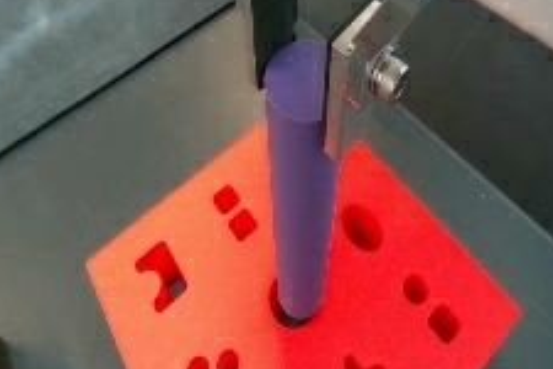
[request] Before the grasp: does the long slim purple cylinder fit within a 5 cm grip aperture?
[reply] yes
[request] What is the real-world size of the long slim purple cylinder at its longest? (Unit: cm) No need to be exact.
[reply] The maximum extent of the long slim purple cylinder is roughly 14 cm.
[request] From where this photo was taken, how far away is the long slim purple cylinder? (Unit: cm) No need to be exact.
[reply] The long slim purple cylinder lies at roughly 16 cm from the camera.
